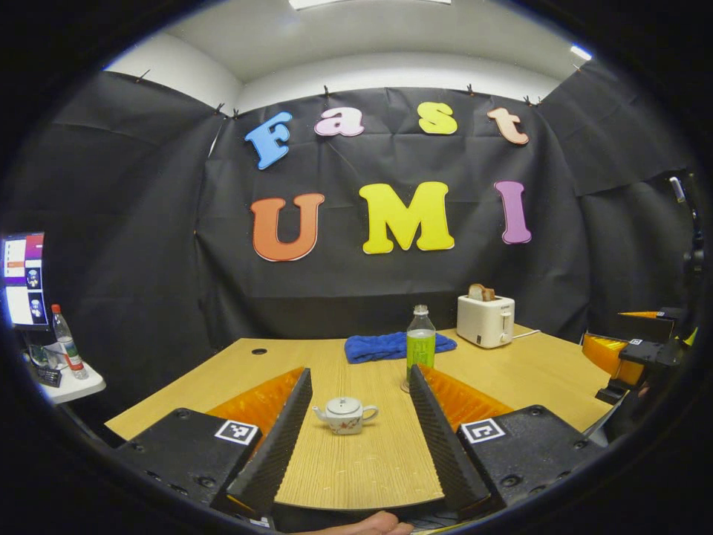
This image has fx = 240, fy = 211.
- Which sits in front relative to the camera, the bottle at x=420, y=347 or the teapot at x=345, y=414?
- Looks like the teapot.
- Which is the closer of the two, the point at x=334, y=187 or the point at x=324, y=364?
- It looks like the point at x=324, y=364 is nearer.
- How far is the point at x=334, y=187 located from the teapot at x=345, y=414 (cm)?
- Just about 86 centimeters.
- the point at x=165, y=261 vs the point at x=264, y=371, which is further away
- The farther one is the point at x=165, y=261.
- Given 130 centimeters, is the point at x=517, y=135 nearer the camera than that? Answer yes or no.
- Yes.
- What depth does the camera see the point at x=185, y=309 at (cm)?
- 75 centimeters or so.
